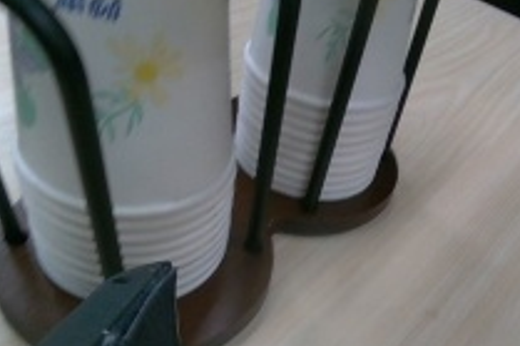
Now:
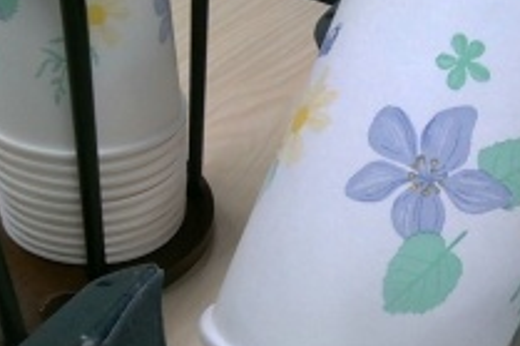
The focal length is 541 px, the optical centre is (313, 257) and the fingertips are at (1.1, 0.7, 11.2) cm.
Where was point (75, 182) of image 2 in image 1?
[320, 127]
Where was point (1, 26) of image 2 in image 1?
out of view
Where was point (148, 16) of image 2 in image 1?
[407, 1]
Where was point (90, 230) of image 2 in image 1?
[318, 169]
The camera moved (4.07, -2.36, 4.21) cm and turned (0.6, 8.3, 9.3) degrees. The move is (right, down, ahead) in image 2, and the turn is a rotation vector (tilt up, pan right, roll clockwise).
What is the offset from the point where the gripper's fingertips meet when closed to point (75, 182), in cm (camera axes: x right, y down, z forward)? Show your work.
In image 1: (320, 127)
Lens distortion: small
Corrected for the turn = (320, 127) rotated by (-0.6, -8.3, -9.3) degrees = (221, 138)
Shift in x = 221 - 75 = 146 px
Pixels from centre = 221 - 313 = -92 px
Depth = (focal length × move right - pixels from centre × move ahead) / shift = (541 × 4.07 - (-92) × 4.21) / 146 = (2201.87 - (-387.32)) / 146 = 2589.19 / 146 = 17.7 cm
Right of the camera = (x - centre x) × depth / focal length = (75 - 313) × 17.7 / 541 = -7.8 cm
Down from the camera = (y - centre y) × depth / focal length = (182 - 257) × 17.7 / 541 = -2.5 cm
From the fingertips = (right, down, depth) - fingertips = (-7.8, -2.5, 17.7) - (1.1, 0.7, 11.2) = (-8.9, -3.2, 6.5) cm
If I closed now, would that point be between the fingertips? no
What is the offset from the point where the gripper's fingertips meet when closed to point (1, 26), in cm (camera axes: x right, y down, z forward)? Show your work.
In image 1: out of view, so can't triangulate
Depth ≈ 14.9 cm
Right of the camera ≈ -8.7 cm
Down from the camera ≈ -6.5 cm
From the fingertips = (right, down, depth) - fingertips = (-8.7, -6.5, 14.9) - (1.1, 0.7, 11.2) = (-9.8, -7.2, 3.7) cm
If I closed now, would that point be between the fingertips? no
